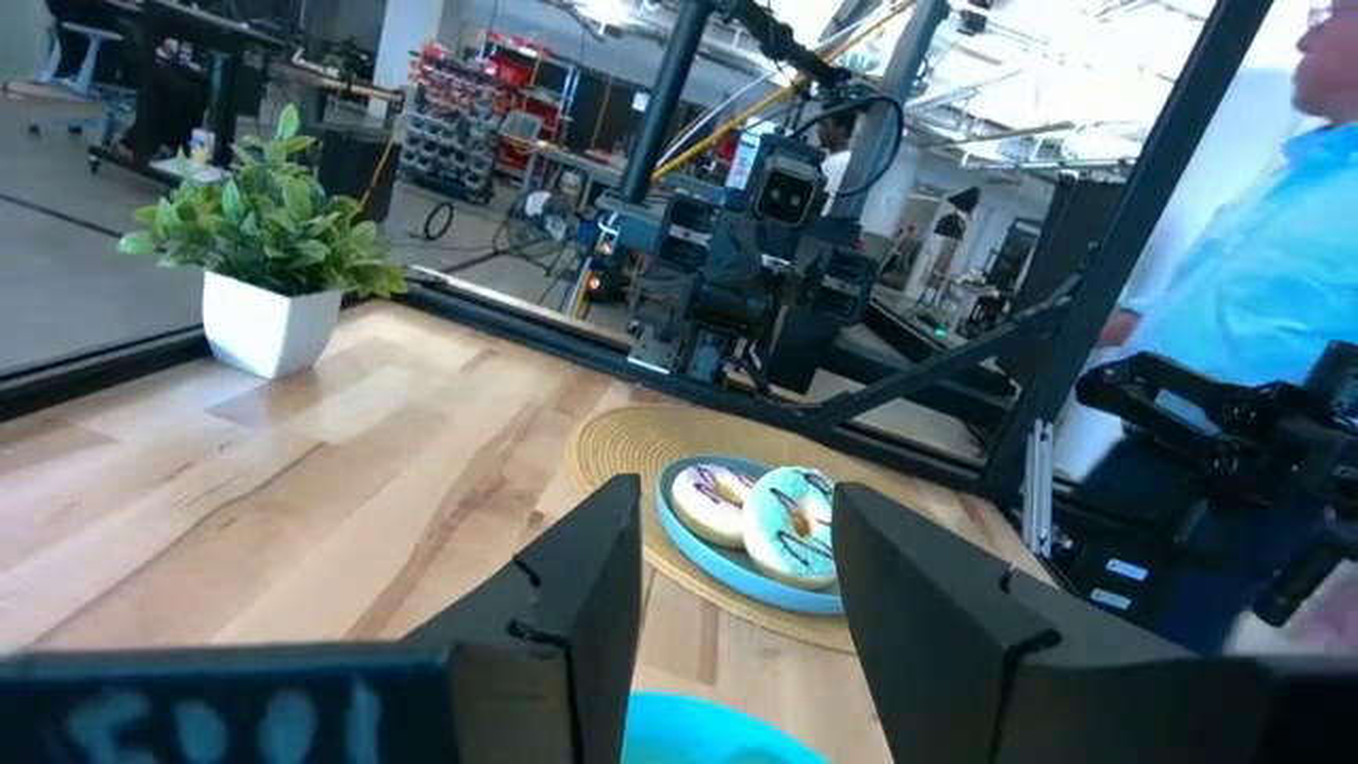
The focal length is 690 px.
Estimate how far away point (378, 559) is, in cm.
30.6
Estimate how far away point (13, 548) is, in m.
0.255
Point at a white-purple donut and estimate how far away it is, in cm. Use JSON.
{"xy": [709, 489], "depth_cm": 44.4}
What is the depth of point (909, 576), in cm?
7.9
